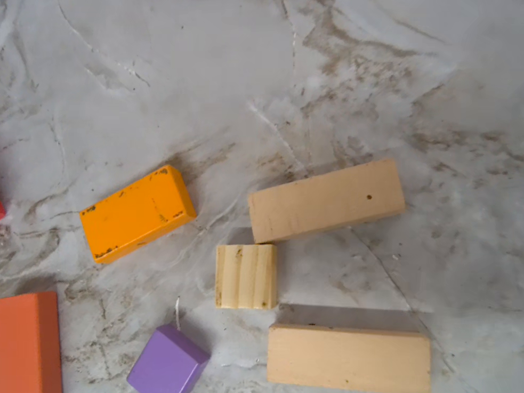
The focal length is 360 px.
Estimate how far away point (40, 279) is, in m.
0.21
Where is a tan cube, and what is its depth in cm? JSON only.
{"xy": [246, 275], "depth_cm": 17.9}
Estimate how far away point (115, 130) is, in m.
0.22
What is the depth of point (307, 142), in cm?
19.5
